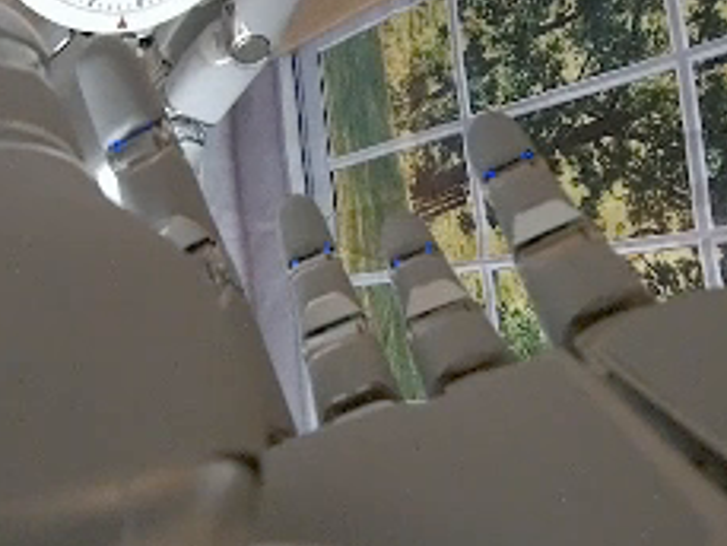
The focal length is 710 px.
Q1. So how far away from us is point <522, 338> in this picture in centimetres?
A1. 70 cm.

Q2. How far is point <496, 36> from where the picture was taken in centimetres?
A2. 68 cm.

Q3. I'm wondering how far point <579, 185> is from point <522, 338>. Answer in centimetres.
A3. 14 cm.

